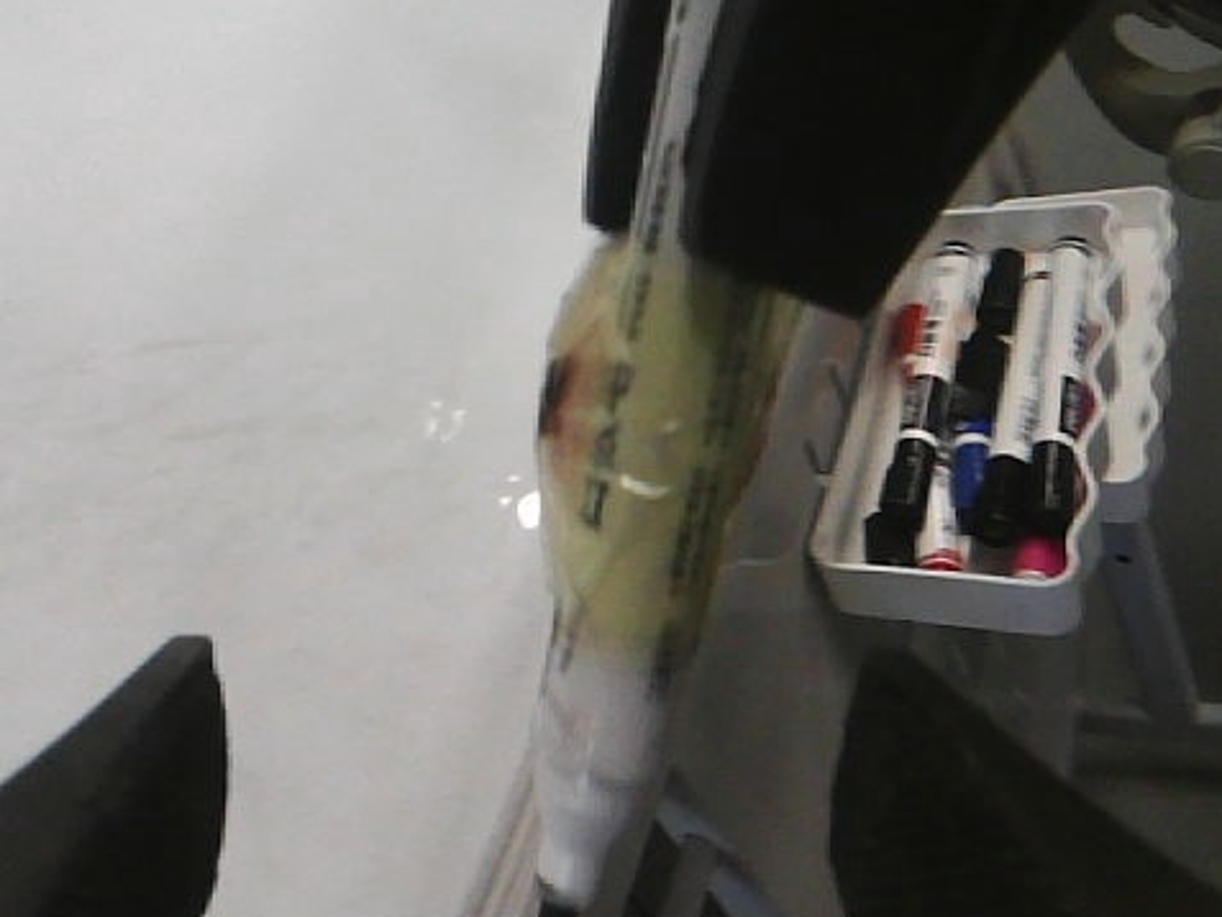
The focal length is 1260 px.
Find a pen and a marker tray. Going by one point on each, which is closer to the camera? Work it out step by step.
Pen: at (667, 344), depth ≈ 12.3 cm
Marker tray: at (1128, 224), depth ≈ 54.4 cm
Compare the depths: 12.3 < 54.4
Answer: pen
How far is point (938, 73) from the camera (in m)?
0.11
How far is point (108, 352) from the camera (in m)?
0.25
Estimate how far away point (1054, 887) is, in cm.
7.6
